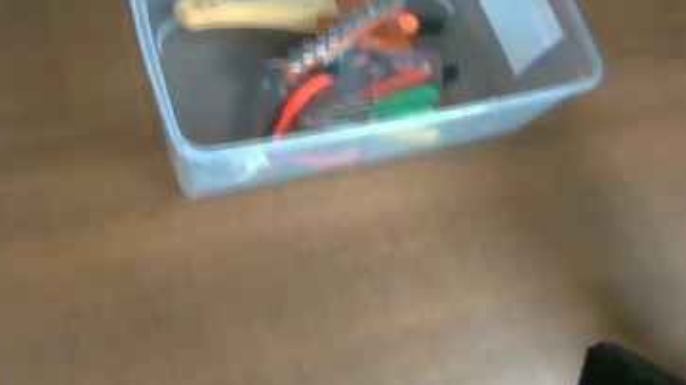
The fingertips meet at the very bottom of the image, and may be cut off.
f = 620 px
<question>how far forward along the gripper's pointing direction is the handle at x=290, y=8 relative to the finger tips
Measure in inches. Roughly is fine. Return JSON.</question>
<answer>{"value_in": 17}</answer>
